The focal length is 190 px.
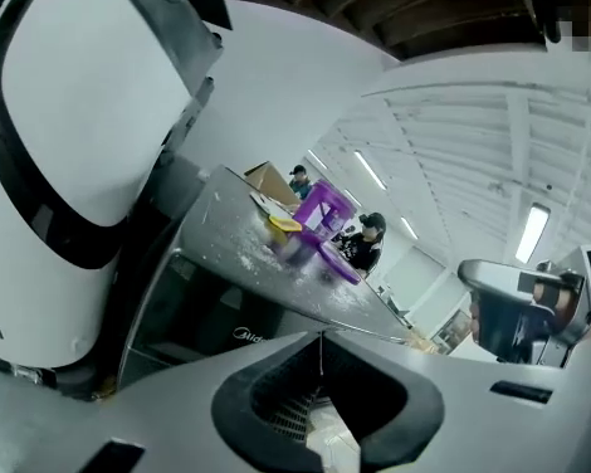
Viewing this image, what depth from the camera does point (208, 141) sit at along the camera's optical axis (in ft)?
4.041

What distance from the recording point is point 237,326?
0.164 meters

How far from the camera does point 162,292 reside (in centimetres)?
13.7

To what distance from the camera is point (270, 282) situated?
0.185 metres

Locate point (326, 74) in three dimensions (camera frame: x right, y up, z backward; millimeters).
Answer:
(207, 1283, -1226)

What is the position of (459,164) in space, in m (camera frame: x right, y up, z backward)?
(2.096, 0.969, -1.844)

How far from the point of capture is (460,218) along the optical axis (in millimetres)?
2699

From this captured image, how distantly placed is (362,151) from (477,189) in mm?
2501

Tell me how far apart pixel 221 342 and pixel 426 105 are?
256.3cm

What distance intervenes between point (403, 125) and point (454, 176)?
1.054 m

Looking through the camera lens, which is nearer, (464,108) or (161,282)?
(161,282)

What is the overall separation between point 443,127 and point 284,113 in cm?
181.3

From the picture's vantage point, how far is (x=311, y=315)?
18.7cm

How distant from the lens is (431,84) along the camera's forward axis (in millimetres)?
1090

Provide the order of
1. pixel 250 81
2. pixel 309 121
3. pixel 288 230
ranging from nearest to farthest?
pixel 288 230, pixel 250 81, pixel 309 121

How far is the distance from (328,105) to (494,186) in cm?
198.2

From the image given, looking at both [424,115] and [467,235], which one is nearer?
[424,115]

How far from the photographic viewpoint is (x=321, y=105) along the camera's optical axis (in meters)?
1.383

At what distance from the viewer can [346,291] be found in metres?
0.355

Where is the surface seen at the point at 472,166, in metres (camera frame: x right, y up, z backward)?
(2.144, 0.892, -1.678)

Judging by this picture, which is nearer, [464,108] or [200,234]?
[200,234]

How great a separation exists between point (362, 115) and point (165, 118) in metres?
3.285

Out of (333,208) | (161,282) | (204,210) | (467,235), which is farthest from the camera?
(467,235)
